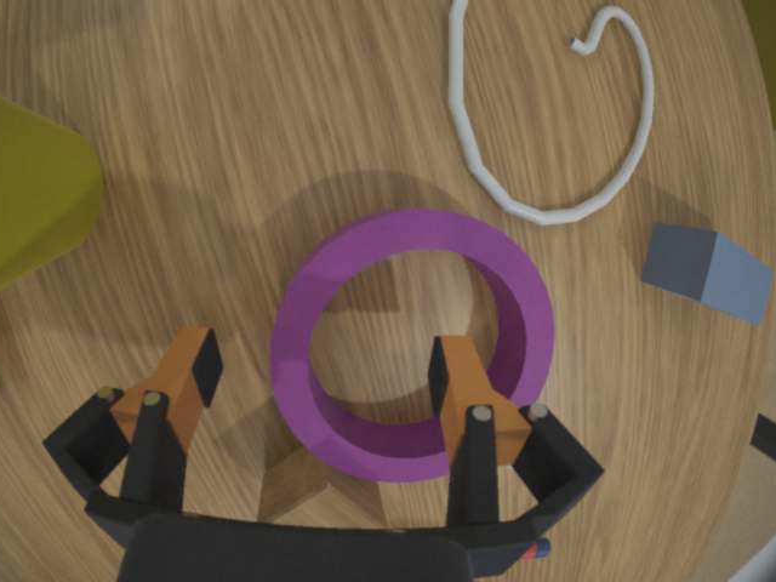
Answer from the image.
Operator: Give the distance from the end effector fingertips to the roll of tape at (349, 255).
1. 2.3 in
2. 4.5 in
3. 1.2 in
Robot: 3
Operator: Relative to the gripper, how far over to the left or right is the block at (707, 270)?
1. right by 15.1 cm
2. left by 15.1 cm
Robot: 1
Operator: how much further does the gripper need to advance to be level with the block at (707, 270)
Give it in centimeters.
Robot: 1.4 cm.
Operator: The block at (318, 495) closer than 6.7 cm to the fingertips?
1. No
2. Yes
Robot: 2
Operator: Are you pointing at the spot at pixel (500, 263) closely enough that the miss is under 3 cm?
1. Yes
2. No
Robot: 2
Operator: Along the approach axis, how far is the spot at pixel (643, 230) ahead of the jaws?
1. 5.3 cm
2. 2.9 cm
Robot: 1
